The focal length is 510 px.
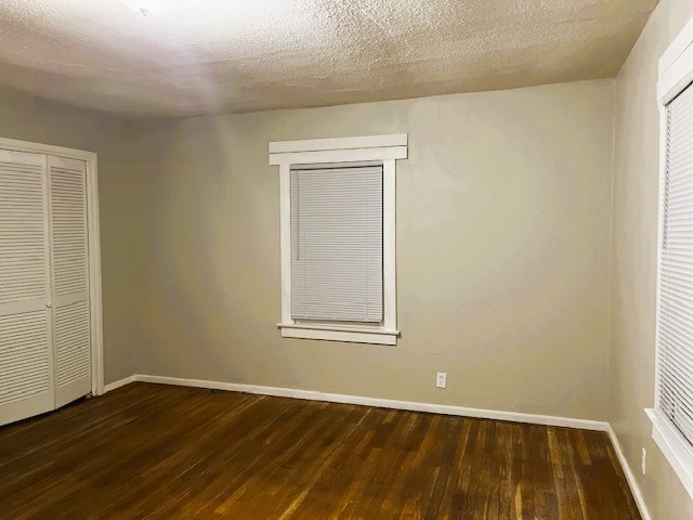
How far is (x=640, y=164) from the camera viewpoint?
2.76m

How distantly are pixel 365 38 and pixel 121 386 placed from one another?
155 inches

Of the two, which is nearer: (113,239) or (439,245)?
(439,245)

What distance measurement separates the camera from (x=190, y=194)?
4.77m

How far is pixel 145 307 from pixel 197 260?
2.52ft

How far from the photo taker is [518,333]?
12.6 feet

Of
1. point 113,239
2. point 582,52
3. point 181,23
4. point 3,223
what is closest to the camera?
point 181,23

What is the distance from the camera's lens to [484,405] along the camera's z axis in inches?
157

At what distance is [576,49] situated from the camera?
2.95 m

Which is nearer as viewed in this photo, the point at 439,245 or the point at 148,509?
the point at 148,509

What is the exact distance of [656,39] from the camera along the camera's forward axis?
242 centimetres

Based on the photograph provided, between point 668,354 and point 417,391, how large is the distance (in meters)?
2.24

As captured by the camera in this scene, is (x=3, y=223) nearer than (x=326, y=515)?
No

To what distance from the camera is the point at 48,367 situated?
13.5 ft

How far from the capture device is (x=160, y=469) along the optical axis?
125 inches

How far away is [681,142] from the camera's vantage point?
2084 mm

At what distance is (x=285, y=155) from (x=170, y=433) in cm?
241

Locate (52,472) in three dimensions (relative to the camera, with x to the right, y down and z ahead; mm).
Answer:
(-1813, 1312, 3137)

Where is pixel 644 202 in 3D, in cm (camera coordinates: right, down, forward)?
(154, -30, 263)

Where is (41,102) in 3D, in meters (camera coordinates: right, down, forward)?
(-2.41, -1.25, 4.03)

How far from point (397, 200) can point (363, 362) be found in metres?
1.38

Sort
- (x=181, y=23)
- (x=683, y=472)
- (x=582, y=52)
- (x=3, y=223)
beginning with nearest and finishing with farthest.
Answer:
1. (x=683, y=472)
2. (x=181, y=23)
3. (x=582, y=52)
4. (x=3, y=223)

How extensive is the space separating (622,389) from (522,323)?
837 mm
